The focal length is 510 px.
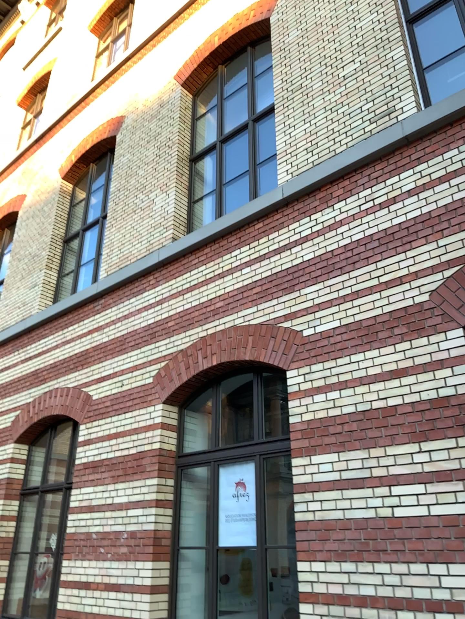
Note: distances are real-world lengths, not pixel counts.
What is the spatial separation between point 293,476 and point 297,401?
2.05ft

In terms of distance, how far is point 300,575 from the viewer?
399 centimetres

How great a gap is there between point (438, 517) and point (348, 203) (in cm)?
276

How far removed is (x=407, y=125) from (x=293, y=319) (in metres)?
2.02

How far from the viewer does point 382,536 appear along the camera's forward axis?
3.61 meters

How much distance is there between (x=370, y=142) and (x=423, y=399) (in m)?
2.46

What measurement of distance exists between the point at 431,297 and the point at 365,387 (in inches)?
33.9

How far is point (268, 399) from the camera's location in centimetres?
497

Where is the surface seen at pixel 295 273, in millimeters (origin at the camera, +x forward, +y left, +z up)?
(4941, -614, 287)

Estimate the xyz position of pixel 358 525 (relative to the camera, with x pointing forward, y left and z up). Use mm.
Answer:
(3756, -927, -1621)

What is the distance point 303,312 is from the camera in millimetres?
4750

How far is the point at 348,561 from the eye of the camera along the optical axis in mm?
3719

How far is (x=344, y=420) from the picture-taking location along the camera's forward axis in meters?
4.11

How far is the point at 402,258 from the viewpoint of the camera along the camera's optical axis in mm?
4254

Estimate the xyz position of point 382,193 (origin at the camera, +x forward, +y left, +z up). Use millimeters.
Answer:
(4602, -1352, 982)

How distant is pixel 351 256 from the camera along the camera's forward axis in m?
4.62

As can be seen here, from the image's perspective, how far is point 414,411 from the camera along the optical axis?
12.3 feet
